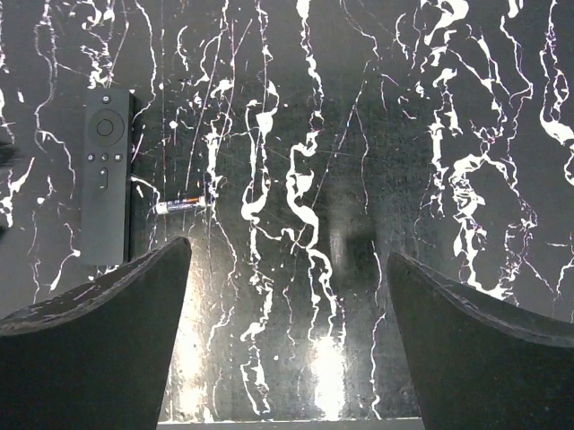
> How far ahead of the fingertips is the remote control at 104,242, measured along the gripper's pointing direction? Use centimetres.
9.5 cm.
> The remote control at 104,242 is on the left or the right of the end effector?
Left.
